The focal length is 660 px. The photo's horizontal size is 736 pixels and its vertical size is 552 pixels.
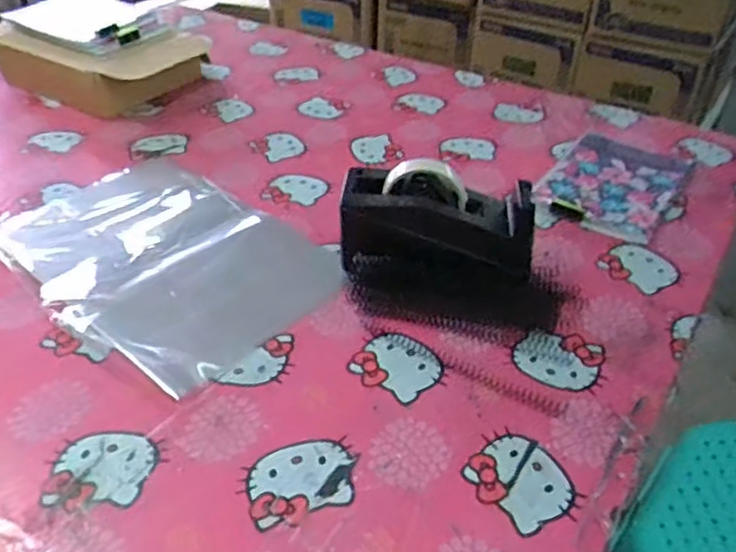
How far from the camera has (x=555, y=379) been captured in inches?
23.53

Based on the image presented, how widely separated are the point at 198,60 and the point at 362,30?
46.02 inches

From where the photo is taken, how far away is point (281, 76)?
3.739 ft

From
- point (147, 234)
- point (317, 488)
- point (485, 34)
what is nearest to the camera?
point (317, 488)

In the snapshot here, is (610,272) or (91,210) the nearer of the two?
(610,272)

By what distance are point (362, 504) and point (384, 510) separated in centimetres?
1.8

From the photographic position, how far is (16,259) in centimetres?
72.3

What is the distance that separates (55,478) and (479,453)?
13.30 inches

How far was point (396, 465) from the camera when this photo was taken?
53.1 centimetres

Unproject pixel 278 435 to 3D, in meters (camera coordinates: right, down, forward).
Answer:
(-0.076, 0.134, 0.551)

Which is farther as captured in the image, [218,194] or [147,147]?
[147,147]

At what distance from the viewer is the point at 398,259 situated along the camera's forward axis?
26.86 inches

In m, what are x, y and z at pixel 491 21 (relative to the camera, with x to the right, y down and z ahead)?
(0.345, -0.714, 1.836)

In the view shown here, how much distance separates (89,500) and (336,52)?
0.95 m

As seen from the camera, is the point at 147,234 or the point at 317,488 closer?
the point at 317,488

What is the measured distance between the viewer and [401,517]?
495 millimetres

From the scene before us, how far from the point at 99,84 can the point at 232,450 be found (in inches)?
27.52

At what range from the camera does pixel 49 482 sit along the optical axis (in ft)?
1.68

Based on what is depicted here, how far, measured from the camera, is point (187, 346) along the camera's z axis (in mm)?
633

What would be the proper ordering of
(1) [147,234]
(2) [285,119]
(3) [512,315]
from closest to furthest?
(3) [512,315]
(1) [147,234]
(2) [285,119]

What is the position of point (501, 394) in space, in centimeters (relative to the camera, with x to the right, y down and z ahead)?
(11.8, 10.5, 58.3)

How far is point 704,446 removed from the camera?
84.4cm

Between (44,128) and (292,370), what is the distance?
64.5 centimetres
